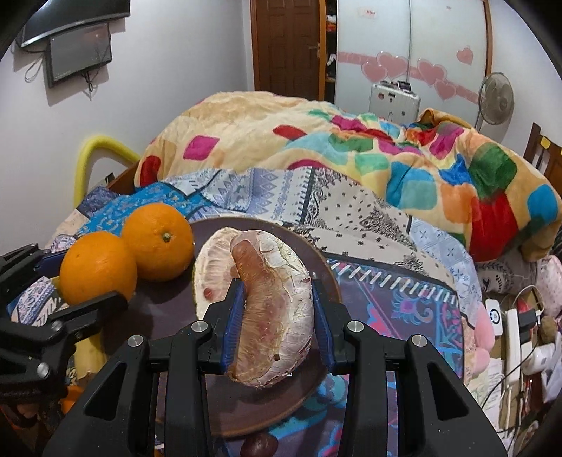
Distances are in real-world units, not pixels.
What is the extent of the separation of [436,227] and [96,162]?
4.905 ft

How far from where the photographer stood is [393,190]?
385 millimetres

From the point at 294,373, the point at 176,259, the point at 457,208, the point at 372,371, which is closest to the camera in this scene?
the point at 372,371

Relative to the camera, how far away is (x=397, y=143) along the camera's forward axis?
0.645 meters

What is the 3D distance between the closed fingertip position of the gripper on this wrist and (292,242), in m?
0.072

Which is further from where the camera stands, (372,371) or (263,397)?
(263,397)

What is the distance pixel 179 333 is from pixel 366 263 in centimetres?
16.9

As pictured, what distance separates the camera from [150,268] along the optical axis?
5.77 inches

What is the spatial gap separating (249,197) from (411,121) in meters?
1.443

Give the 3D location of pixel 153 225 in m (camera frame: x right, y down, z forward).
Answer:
(-0.092, -0.006, 0.147)

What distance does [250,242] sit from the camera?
0.132m

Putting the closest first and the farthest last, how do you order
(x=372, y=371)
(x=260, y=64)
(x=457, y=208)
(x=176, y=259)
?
(x=372, y=371), (x=176, y=259), (x=457, y=208), (x=260, y=64)

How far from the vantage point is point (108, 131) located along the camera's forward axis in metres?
0.892

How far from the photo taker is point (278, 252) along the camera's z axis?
4.74 inches

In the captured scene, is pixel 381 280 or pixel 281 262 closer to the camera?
pixel 281 262

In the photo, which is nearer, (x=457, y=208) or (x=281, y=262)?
(x=281, y=262)

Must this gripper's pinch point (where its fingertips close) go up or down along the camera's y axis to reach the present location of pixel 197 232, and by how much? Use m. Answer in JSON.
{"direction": "up", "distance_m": 0.038}

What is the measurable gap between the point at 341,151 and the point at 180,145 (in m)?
0.445

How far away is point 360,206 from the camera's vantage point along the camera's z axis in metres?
0.321

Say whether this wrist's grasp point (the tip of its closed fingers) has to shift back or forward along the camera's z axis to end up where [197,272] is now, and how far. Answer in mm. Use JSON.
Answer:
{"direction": "forward", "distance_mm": 29}

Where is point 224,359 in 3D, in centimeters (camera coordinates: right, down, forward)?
(-1.8, 4.5, 6.6)

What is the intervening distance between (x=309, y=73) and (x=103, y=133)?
6.935 ft

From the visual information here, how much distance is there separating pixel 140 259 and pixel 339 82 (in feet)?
6.507

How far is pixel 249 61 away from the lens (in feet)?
6.650

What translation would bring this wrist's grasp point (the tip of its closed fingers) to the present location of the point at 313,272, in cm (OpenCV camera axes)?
(3.0, -0.6, 4.1)

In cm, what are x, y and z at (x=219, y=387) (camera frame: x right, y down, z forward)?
(-3.7, 10.1, 11.3)

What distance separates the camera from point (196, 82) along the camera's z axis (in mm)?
1473
